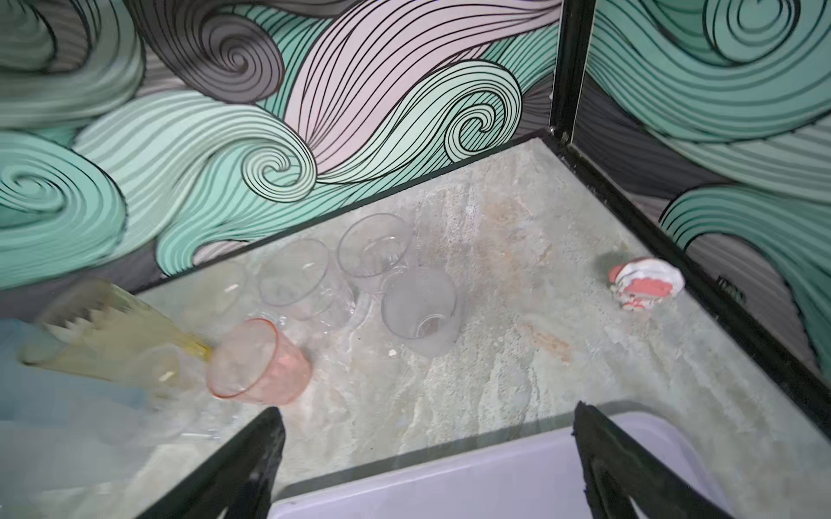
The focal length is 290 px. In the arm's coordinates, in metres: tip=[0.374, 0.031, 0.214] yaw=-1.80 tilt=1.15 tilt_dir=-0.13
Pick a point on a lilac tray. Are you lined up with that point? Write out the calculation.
Lilac tray: pixel (520, 478)
Where the gripper would land if lowered vertically: (476, 472)
Error right in the image ≈ 0.036 m
Error up in the image ≈ -0.005 m
Image right, in the arm's axes = (cos(yaw), sin(yaw)) = (cos(-1.80), sin(-1.80)) = (-0.227, -0.974)
Image up, in the arm's axes = (-sin(yaw), cos(yaw)) = (0.974, -0.227)
Move = error right × image right + error up × image up = 0.036 × (-0.227, -0.974) + (-0.005) × (0.974, -0.227) = (-0.013, -0.034) m
Goal = tip + move = (0.374, 0.031) + (-0.013, -0.034) = (0.361, -0.003) m
Length of the move = √((-0.013)² + (-0.034)²) = 0.036 m
Lined up (within 0.02 m)? 0.036 ≥ 0.02, so no
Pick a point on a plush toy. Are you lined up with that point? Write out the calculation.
Plush toy: pixel (645, 280)
Where the gripper would land if lowered vertically: (476, 472)
Error right in the image ≈ 0.170 m
Error up in the image ≈ 0.126 m
Image right, in the arm's axes = (cos(yaw), sin(yaw)) = (cos(-1.80), sin(-1.80)) = (-0.227, -0.974)
Image up, in the arm's axes = (-sin(yaw), cos(yaw)) = (0.974, -0.227)
Move = error right × image right + error up × image up = 0.170 × (-0.227, -0.974) + 0.126 × (0.974, -0.227) = (0.084, -0.194) m
Goal = tip + move = (0.374, 0.031) + (0.084, -0.194) = (0.458, -0.163) m
Length of the move = √(0.084² + (-0.194)²) = 0.211 m
Lined up (within 0.02 m)? 0.211 ≥ 0.02, so no
